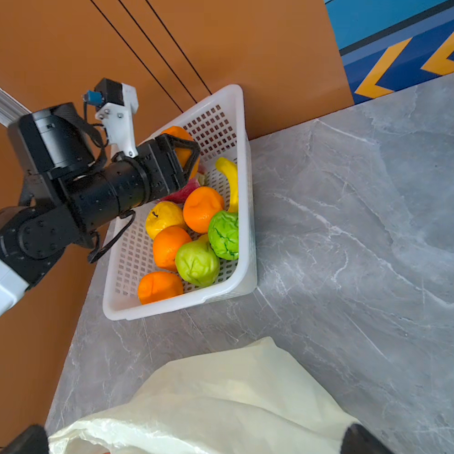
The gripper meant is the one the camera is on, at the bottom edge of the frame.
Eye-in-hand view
Could you say whether the green fruit located at [223, 231] or the orange fruit located at [172, 237] is closer to the end effector tips?
The green fruit.
